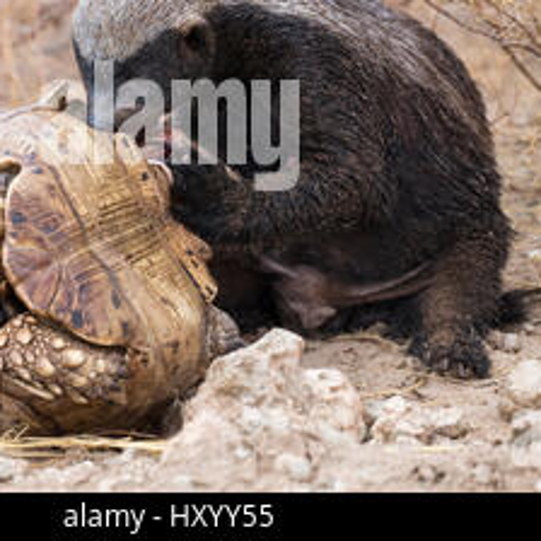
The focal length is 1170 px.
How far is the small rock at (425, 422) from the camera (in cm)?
324.2
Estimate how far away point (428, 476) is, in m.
2.855
